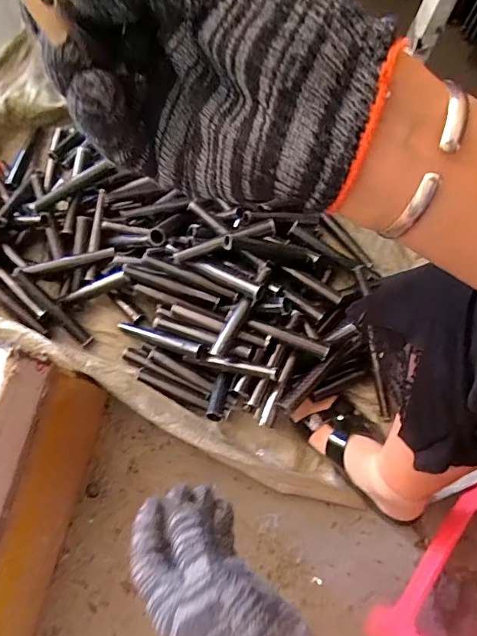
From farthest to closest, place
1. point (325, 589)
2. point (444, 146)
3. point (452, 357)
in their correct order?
point (325, 589) → point (452, 357) → point (444, 146)

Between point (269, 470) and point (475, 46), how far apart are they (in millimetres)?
956

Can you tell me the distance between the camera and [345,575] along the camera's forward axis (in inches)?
23.75

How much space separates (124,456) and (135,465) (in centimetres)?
2.2

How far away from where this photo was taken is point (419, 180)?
6.51 inches

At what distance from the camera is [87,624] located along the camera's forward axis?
579mm

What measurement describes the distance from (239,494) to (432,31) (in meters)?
0.632

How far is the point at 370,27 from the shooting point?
146mm

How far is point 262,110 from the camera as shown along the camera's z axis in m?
0.157

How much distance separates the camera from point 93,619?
0.582 m

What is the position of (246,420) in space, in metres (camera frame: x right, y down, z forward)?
(0.013, 0.157, 0.651)

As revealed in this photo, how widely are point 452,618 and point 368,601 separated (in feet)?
0.385

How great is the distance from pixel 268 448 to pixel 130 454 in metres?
0.208

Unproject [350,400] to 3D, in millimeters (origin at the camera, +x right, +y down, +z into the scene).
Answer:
(170, 127, 655)

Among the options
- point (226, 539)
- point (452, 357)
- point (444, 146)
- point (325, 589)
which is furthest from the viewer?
point (325, 589)

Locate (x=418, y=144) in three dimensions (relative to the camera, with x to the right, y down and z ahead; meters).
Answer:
(0.066, -0.064, 0.160)

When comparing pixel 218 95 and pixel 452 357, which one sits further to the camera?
pixel 452 357

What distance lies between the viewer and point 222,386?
25.16 inches

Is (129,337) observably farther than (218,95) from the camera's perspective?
Yes

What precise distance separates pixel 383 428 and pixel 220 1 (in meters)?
0.611

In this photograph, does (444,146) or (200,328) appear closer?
(444,146)

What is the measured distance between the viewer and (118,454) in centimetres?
63.8

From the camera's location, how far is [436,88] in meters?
0.159
